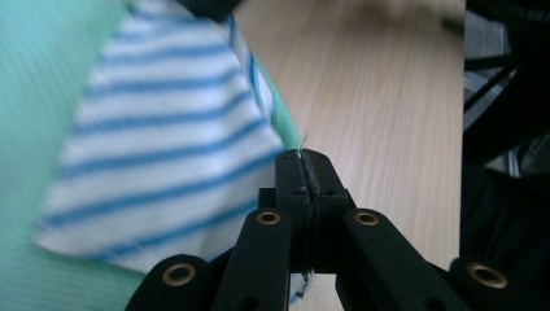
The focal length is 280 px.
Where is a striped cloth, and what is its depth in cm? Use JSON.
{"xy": [174, 144], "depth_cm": 14.0}
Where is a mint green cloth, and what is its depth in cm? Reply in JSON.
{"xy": [56, 33], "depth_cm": 14.5}
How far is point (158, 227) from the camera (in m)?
0.125
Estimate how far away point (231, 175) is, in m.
0.132
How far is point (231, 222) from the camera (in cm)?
12.2
